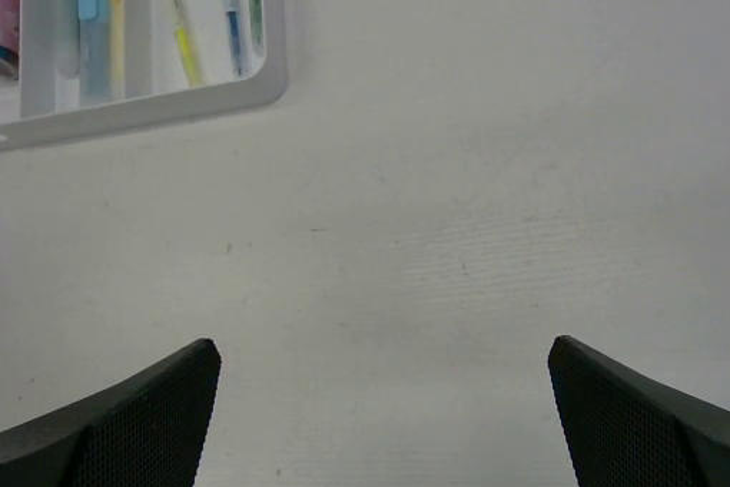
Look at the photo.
By how much should the gripper move forward to bring its tips level with the green pen at (x=258, y=5) (centimeters)? Just the number.
=> 31.0
The gripper needs to line up with the green pen at (x=258, y=5); what side-to-side move does that take (centimeters)?
=> 9.0 left
